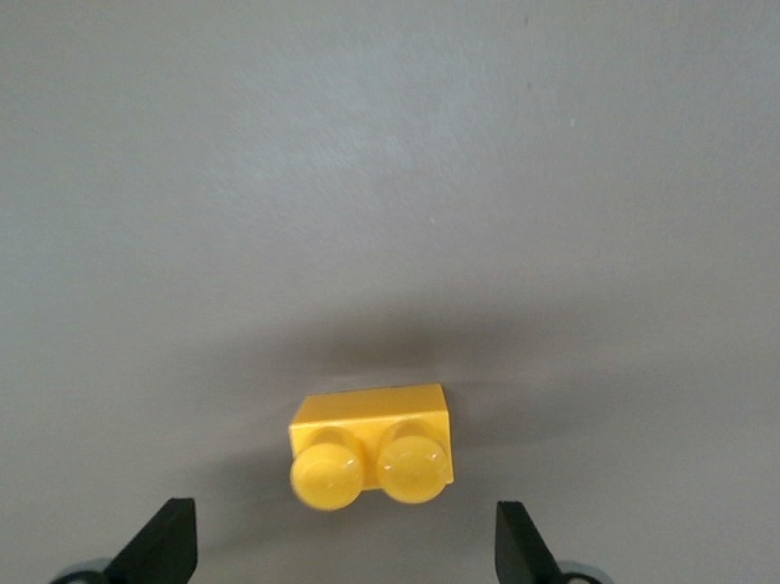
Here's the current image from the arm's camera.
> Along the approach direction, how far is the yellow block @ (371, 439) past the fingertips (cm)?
3.3 cm
